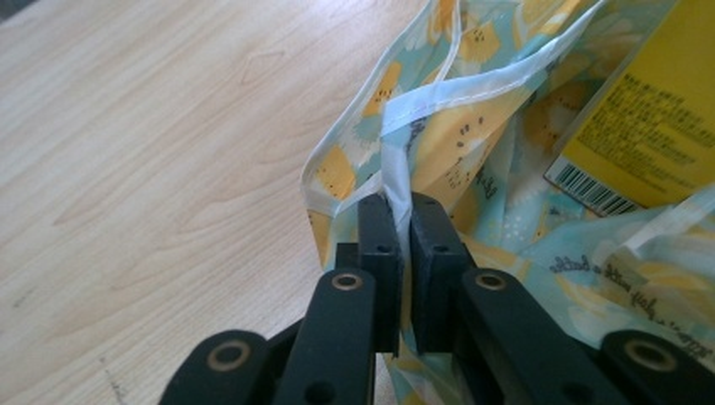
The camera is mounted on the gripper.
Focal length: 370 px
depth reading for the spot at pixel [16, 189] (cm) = 20.6
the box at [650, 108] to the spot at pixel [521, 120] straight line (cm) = 7.4
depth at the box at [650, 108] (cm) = 10.6
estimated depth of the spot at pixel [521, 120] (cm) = 17.8
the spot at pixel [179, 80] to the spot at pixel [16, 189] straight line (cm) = 11.0
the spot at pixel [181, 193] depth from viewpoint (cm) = 19.1
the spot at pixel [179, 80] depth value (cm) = 22.2
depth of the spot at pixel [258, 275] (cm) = 16.8
